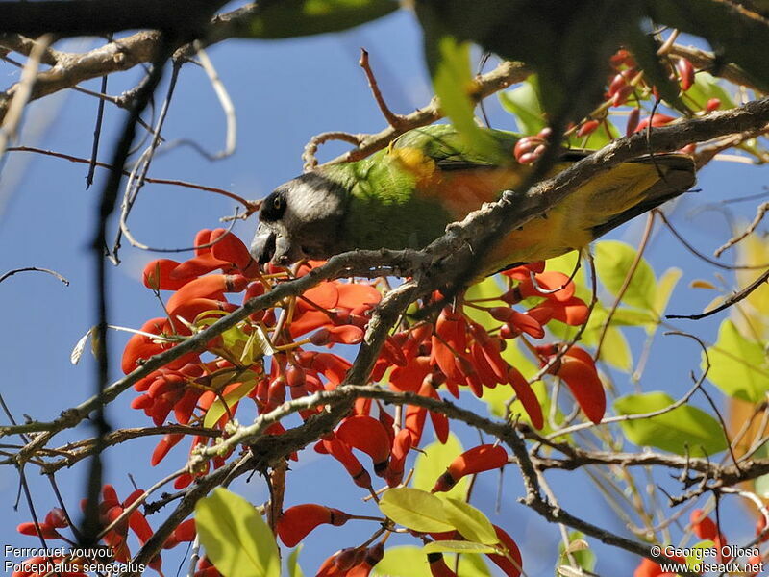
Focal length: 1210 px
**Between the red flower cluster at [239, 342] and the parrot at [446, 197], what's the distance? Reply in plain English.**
The distance separating the red flower cluster at [239, 342] and the parrot at [446, 197] is roughly 187 mm.

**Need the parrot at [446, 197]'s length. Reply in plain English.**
From one end to the other, the parrot at [446, 197] is roughly 230 mm.

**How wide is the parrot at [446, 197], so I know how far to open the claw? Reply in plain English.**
To grasp the parrot at [446, 197], the gripper must open about 83 mm.

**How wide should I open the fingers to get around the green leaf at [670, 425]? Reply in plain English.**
Measured across, the green leaf at [670, 425] comes to 25 mm.

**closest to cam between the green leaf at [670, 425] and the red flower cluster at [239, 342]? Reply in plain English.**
Depth-wise, of the green leaf at [670, 425] and the red flower cluster at [239, 342], the nearer is the red flower cluster.

